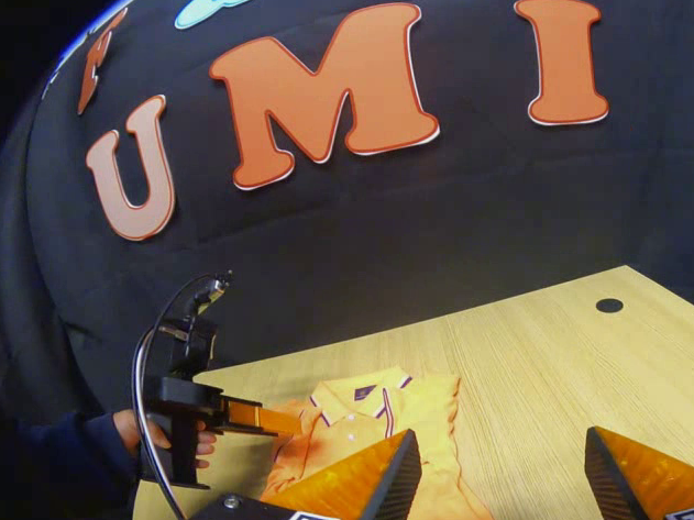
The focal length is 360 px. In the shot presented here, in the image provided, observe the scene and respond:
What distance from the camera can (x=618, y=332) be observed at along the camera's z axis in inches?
15.73

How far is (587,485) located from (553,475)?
0.04 meters

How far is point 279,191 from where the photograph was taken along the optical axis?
0.58 m

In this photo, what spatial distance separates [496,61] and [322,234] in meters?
0.43

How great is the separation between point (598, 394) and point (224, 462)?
1.812 ft

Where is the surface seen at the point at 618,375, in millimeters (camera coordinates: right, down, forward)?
(332, 169, 327)

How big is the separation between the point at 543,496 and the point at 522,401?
15.6cm

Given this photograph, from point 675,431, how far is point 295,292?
63.9cm

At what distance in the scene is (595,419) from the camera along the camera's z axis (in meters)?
0.29

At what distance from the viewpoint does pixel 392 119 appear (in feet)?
1.66

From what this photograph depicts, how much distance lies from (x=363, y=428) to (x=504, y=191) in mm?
468

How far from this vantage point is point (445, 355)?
52.9 centimetres

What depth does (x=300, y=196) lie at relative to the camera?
0.58 m

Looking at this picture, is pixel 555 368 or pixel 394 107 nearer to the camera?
pixel 555 368

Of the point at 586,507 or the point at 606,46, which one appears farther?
the point at 606,46

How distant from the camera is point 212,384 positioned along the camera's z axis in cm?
69.0

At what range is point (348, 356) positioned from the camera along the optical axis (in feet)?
2.08

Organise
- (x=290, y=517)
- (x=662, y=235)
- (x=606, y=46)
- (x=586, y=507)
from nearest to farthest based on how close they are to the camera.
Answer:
(x=290, y=517) → (x=586, y=507) → (x=606, y=46) → (x=662, y=235)

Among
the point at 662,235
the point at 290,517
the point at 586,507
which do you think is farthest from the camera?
the point at 662,235

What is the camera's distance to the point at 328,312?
677mm

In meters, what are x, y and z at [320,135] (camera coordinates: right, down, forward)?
(-0.056, -0.215, 0.528)

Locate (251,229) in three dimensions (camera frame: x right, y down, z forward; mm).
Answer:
(-174, -62, 612)

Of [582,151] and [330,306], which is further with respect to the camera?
[330,306]
